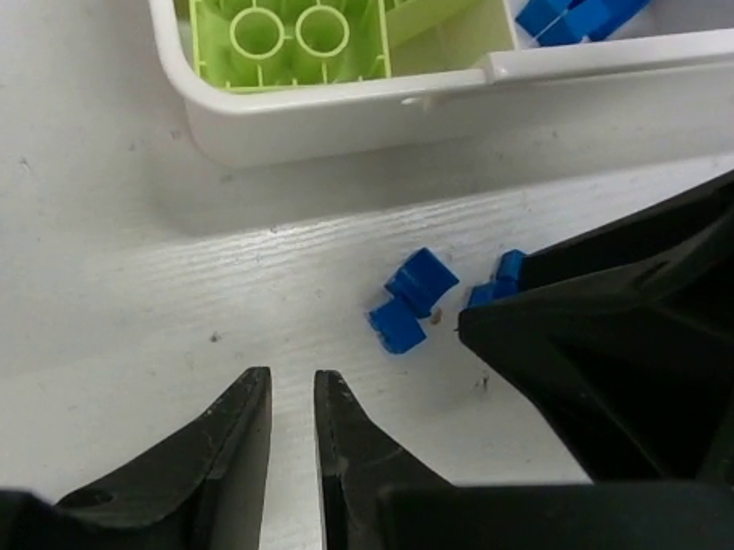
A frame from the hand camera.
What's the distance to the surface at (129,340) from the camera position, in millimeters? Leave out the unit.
176
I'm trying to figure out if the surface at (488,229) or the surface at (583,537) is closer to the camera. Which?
surface at (583,537)
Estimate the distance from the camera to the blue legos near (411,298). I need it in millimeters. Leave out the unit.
196
